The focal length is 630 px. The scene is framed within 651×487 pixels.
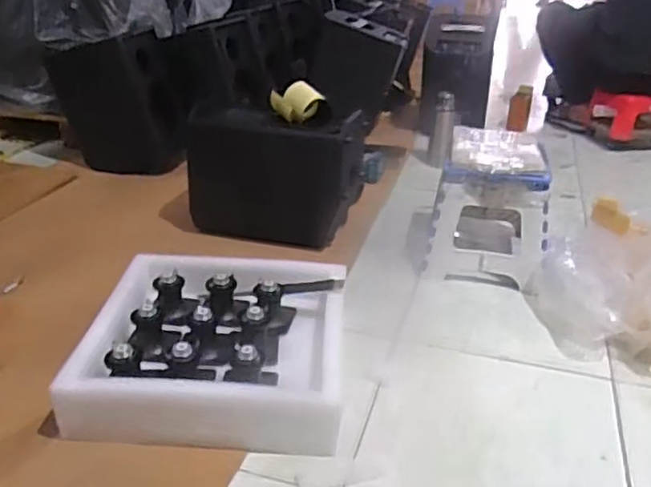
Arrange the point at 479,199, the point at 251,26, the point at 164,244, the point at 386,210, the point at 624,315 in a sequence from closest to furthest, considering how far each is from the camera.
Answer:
the point at 624,315, the point at 479,199, the point at 164,244, the point at 386,210, the point at 251,26

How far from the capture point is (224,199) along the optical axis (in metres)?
1.525

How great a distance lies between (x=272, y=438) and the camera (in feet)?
3.099

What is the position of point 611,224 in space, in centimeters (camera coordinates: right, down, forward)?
(57.2, -3.8, 126.5)

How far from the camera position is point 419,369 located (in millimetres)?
1118

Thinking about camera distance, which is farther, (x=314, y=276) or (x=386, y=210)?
(x=386, y=210)

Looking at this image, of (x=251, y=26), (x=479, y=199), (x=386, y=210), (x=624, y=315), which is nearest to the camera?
(x=624, y=315)

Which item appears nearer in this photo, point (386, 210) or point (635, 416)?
point (635, 416)

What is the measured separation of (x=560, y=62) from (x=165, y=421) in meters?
2.084

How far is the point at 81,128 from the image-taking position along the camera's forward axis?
6.088ft

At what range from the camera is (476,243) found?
1572 mm

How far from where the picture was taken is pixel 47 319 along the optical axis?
124.9cm

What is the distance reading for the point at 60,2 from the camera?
1939mm

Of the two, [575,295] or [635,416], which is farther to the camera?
[575,295]

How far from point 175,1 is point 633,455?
211.5 cm

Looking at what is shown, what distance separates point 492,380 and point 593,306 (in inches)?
10.17

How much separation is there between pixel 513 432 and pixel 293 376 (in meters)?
0.371

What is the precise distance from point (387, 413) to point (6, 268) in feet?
3.067

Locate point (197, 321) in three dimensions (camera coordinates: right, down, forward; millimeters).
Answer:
(-216, 132, 1070)

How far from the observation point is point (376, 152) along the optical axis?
197.1cm

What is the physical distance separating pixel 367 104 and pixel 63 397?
1.626 m

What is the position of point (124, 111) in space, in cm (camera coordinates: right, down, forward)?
(-58.5, -38.4, 184.4)

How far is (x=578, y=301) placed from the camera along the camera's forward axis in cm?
119.8
